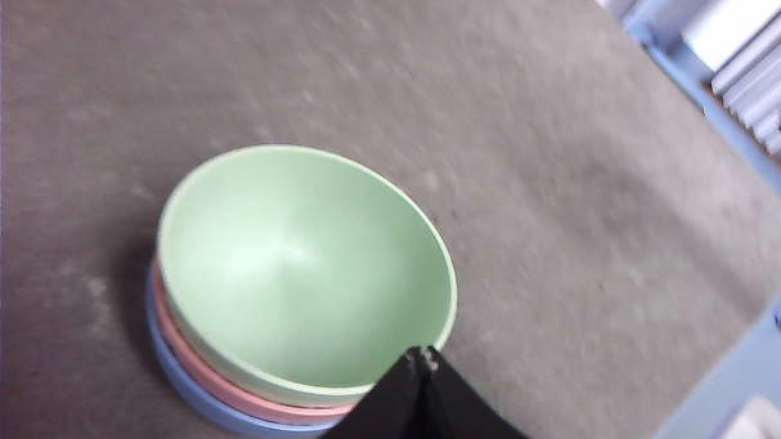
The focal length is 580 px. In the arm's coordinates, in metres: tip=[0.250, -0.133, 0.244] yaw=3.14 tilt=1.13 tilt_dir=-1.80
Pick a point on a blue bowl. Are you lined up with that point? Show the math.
Blue bowl: at (219, 412)
Spot straight below the gripper: below the picture
Error right in the picture ≈ -0.027 m
Error up in the picture ≈ 0.061 m
Picture right, in the arm's axes = (cos(yaw), sin(yaw)) = (cos(3.14), sin(3.14)) = (-1.000, 0.002)
Picture up, in the arm's axes = (-sin(yaw), cos(yaw)) = (-0.002, -1.000)
Move = error right · picture right + error up · picture up = -0.027 · (-1.000, 0.002) + 0.061 · (-0.002, -1.000) = (0.027, -0.061) m
Goal = tip + move = (0.250, -0.133) + (0.027, -0.061) = (0.277, -0.194) m
Length of the move = √(0.027² + (-0.061)²) = 0.067 m
Lined up (within 0.02 m)? 0.067 ≥ 0.02, so no
